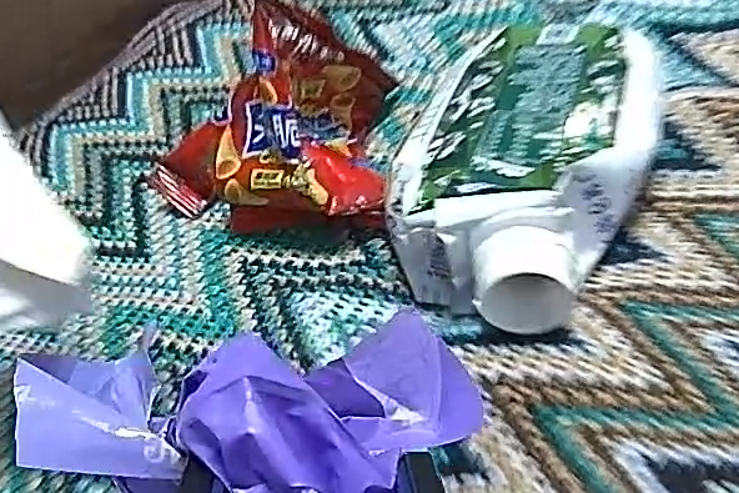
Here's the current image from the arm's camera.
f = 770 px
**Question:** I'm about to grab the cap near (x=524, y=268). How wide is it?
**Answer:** 26 mm

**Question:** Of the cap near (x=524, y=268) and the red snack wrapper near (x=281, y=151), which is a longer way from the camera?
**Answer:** the red snack wrapper

